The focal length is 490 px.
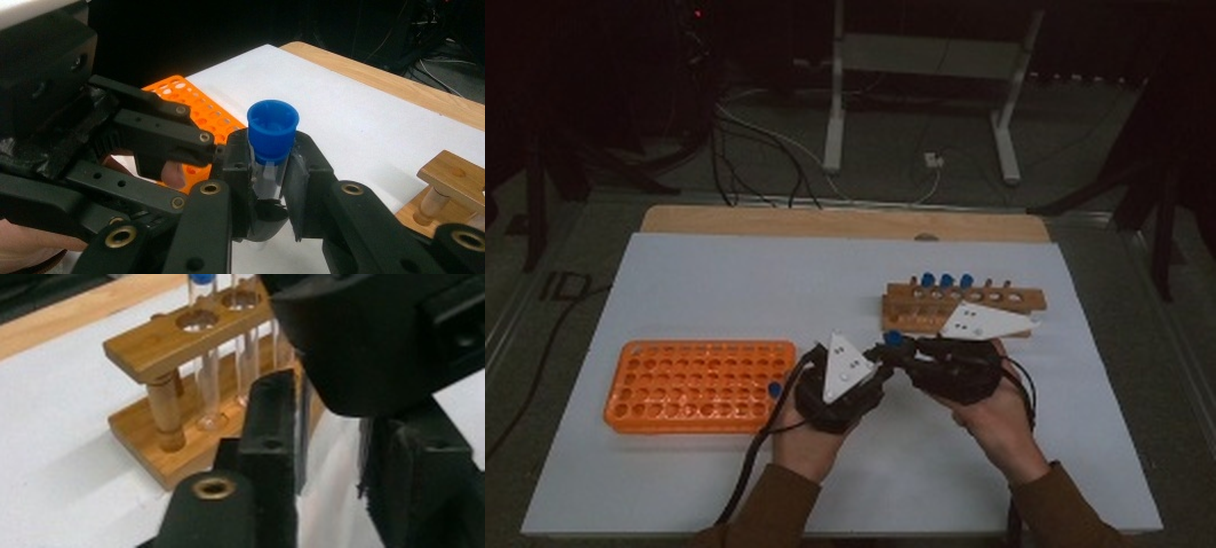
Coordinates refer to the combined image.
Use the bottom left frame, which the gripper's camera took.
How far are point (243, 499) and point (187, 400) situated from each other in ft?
0.822

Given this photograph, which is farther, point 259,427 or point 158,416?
point 158,416

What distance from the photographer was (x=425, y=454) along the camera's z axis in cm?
6.8

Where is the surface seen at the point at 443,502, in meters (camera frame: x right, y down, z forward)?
(0.030, 0.013, 0.070)

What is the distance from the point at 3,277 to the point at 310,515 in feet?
7.194

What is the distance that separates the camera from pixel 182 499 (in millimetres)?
69

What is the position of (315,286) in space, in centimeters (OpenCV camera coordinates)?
(1.0, -1.7, 6.5)

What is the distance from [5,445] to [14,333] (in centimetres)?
18.5

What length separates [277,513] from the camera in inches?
3.07

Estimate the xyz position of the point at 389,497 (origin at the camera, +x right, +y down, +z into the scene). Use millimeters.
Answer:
(24, 14, 78)

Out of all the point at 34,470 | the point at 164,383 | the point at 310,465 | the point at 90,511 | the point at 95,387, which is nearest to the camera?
the point at 310,465

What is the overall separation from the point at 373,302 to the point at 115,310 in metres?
0.457

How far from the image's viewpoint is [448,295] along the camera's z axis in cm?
6.4

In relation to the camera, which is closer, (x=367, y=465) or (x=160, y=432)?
(x=367, y=465)

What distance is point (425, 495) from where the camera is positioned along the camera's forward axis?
0.069 m

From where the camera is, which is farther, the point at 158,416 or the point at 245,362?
the point at 245,362

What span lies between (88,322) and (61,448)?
0.637 ft

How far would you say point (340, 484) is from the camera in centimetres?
8.6

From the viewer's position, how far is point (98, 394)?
35.8cm

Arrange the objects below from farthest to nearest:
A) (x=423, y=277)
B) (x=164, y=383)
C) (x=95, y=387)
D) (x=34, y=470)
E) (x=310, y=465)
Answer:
1. (x=95, y=387)
2. (x=34, y=470)
3. (x=164, y=383)
4. (x=310, y=465)
5. (x=423, y=277)

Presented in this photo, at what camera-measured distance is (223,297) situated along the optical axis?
0.891 feet

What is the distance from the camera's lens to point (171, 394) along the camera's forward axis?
263 mm

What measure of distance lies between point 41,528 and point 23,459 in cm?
6.0
